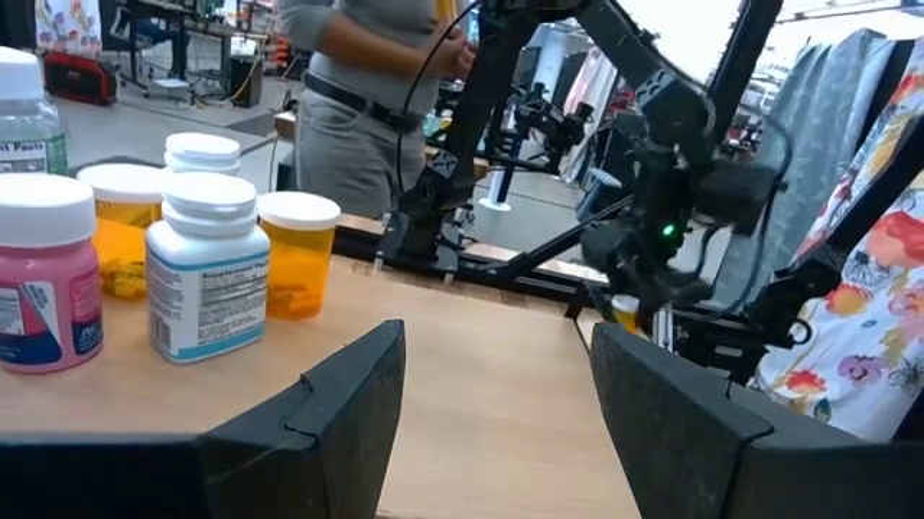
Query: The arm must reach the bottle at (207, 261), starting from the white cap at (46, 201); which direction across the image is that, right or left?
Result: Right.
Query: In standard image pixel coordinates, would the check x(the bottle at (207, 261)) > x(the white cap at (46, 201)) pass?
Result: Yes.
